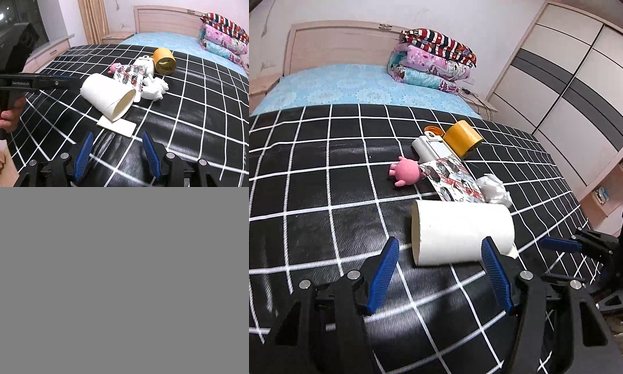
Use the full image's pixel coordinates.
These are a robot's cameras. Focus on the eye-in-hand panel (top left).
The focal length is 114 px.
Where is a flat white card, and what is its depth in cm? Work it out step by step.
Pixel: (118, 124)
Edges: (99, 119), (134, 131)
Apparent span = sqrt((134 - 99)**2 + (131 - 119)**2) = 37 px
Physical span ~ 5.7 cm
Depth = focal length * physical span / apparent span = 114 * 5.7 / 37 = 17.6 cm
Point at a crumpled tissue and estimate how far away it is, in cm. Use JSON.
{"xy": [154, 89], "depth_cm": 16.6}
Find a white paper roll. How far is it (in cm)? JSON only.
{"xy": [105, 95], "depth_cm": 17.0}
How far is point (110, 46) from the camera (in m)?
0.390
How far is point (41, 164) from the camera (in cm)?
6.4
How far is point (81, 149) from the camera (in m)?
0.087
